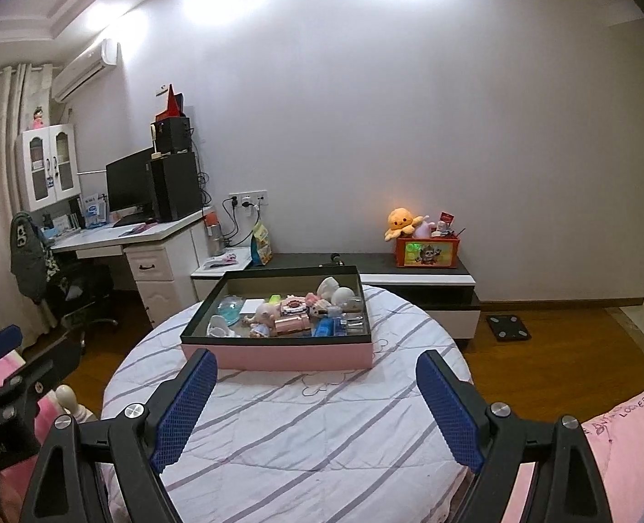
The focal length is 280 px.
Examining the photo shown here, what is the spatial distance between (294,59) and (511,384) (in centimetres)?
203.9

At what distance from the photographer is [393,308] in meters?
0.509

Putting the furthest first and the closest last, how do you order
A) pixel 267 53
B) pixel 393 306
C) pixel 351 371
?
pixel 267 53 → pixel 393 306 → pixel 351 371

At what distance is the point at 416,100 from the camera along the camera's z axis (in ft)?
4.194

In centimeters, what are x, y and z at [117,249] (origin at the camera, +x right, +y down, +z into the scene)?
(-111.3, -8.4, 124.6)

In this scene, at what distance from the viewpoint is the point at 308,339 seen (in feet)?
1.177

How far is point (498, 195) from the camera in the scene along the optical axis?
1380 mm

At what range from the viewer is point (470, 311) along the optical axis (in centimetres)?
125.3

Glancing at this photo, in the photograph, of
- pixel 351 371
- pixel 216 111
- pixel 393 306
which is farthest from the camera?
pixel 216 111

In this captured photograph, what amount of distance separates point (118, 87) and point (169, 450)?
245.2 centimetres

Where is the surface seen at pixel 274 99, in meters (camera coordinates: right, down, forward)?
(-0.260, -0.917, 1.383)

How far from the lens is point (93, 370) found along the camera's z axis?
1.228 metres

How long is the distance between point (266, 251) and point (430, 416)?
1.411m

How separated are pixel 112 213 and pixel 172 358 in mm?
2040

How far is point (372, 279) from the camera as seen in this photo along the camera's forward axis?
4.288 ft

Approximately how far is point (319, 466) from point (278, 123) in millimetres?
1570

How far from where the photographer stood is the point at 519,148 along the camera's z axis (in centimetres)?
125.2

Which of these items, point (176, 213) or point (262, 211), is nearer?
point (176, 213)

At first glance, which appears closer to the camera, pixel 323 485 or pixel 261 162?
pixel 323 485

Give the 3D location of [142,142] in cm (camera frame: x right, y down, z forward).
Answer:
(-124.7, -86.1, 156.3)

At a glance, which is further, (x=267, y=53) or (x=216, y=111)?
(x=216, y=111)

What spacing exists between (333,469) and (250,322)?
0.281 metres

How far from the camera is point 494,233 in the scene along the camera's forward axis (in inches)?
57.80
